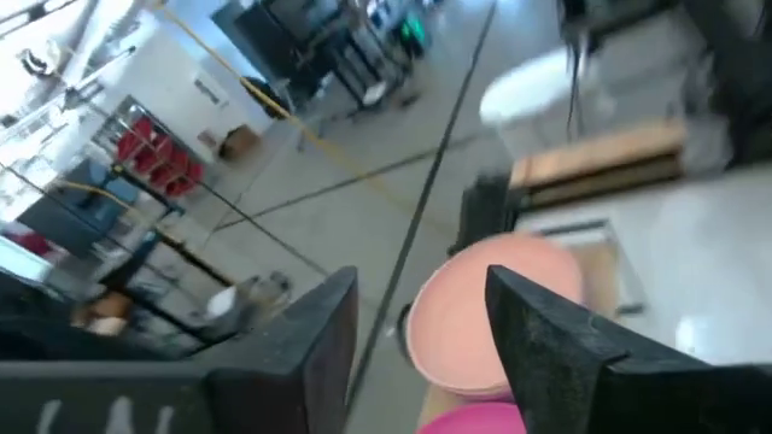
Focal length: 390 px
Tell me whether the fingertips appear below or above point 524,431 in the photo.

above

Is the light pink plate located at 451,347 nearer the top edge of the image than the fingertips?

no

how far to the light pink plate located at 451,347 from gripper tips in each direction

6 cm to the right; 23 cm down; 26 cm forward

